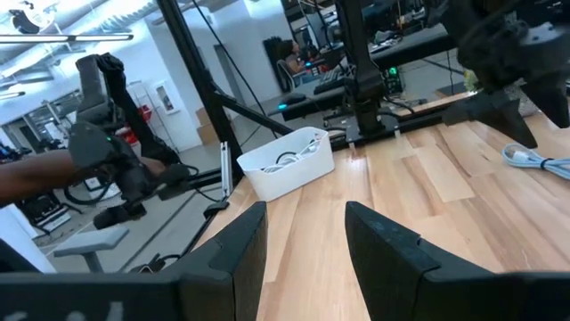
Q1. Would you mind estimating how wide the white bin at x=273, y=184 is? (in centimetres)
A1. 18.0 centimetres.

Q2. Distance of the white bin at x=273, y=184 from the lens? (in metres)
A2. 0.581 metres.

